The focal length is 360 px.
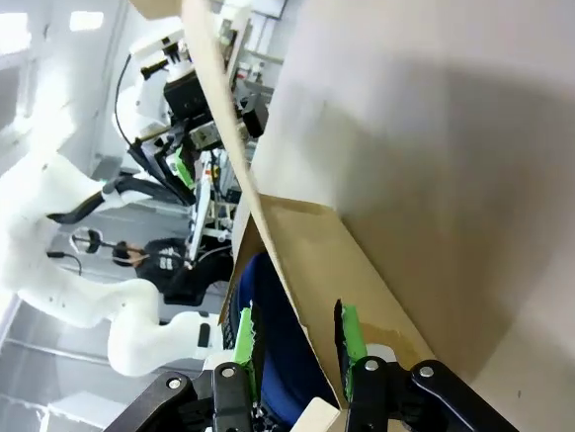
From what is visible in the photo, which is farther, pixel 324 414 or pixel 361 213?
pixel 361 213

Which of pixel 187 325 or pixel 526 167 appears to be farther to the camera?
pixel 187 325

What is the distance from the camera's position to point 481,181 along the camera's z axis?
0.200m

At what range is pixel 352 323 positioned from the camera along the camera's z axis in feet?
0.428

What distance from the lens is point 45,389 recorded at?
268.4 centimetres

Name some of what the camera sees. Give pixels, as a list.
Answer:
- lid (220, 124)

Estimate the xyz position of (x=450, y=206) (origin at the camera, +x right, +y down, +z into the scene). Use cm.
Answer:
(10.8, -0.7, 22.4)

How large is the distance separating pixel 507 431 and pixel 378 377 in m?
0.042

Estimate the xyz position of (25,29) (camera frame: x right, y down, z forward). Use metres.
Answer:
(-2.094, -1.510, 2.052)

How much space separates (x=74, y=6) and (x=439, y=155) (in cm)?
415.6

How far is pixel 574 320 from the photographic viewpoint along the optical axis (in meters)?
0.124

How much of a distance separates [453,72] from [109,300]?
844mm

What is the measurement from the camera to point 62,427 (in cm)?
252.3

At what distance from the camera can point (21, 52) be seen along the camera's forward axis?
2114 mm

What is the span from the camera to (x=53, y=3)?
237.8 cm

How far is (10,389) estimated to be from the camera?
245.7 cm

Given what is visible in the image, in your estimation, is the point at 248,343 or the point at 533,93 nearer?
the point at 248,343

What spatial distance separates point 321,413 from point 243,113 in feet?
0.874
